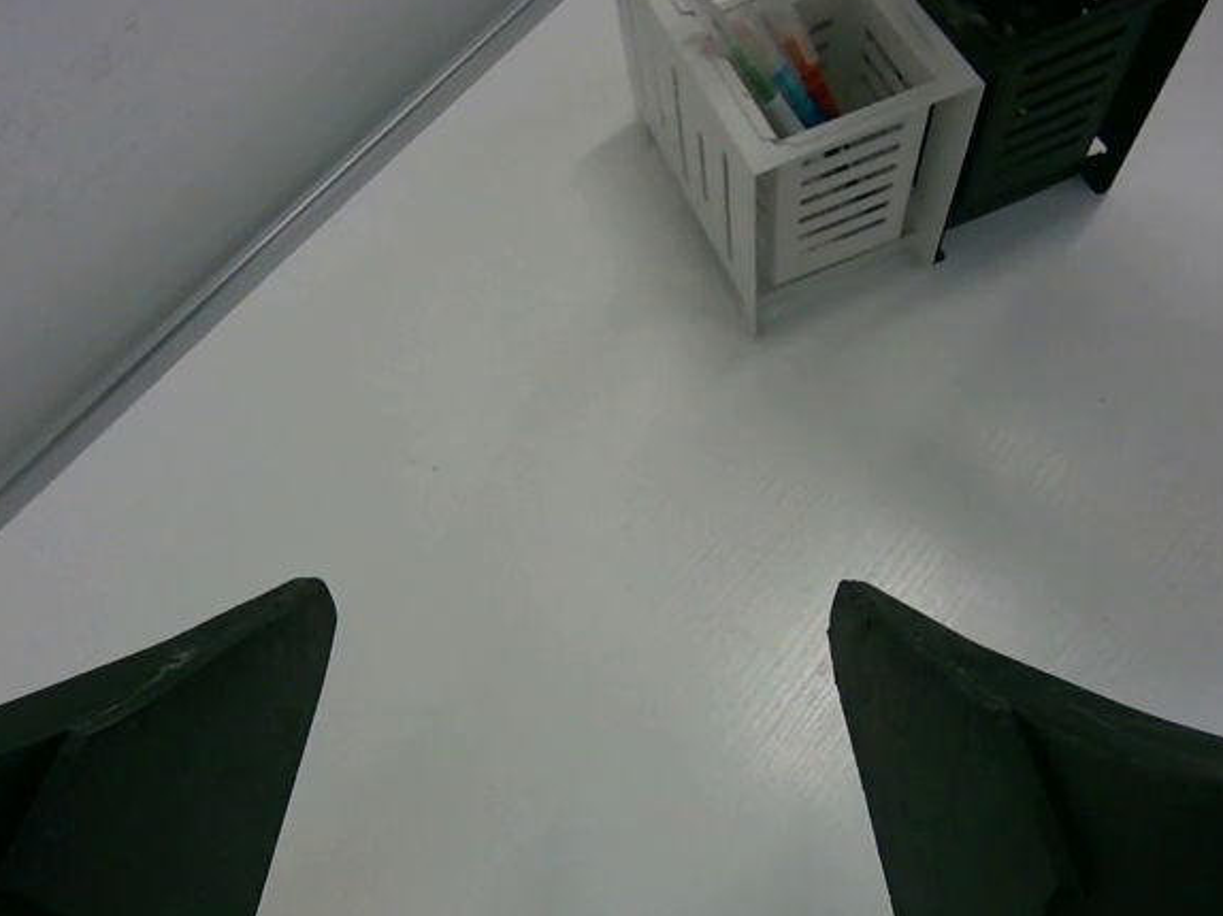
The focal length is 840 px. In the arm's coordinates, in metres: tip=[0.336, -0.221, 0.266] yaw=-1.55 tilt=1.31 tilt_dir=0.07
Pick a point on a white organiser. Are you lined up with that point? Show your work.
White organiser: pixel (832, 197)
Spot straight below the gripper: (701, 770)
Error right in the image ≈ 0.083 m
Error up in the image ≈ 0.251 m
Image right, in the arm's axes = (cos(yaw), sin(yaw)) = (cos(-1.55), sin(-1.55)) = (0.021, -1.000)
Image up, in the arm's axes = (-sin(yaw), cos(yaw)) = (1.000, 0.021)
Move = error right * image right + error up * image up = 0.083 * (0.021, -1.000) + 0.251 * (1.000, 0.021) = (0.253, -0.078) m
Goal = tip + move = (0.336, -0.221) + (0.253, -0.078) = (0.589, -0.299) m
Distance to move = sqrt(0.253^2 + (-0.078)^2) = 0.265 m
Lined up (within 0.02 m)? 0.265 >= 0.02, so no
